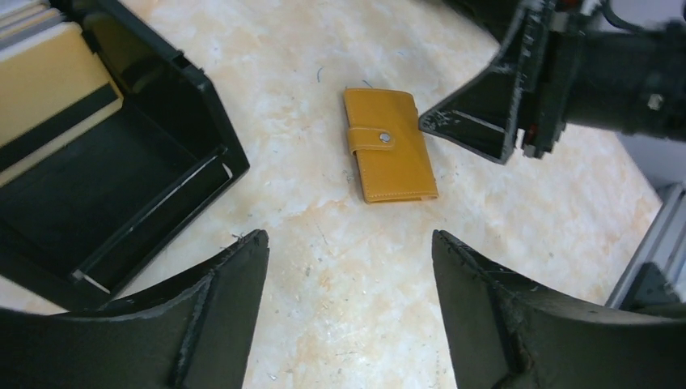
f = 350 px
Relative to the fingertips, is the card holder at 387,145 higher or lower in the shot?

Higher.

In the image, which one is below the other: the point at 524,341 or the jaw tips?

The point at 524,341.

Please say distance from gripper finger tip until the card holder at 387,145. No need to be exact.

About 165 mm.

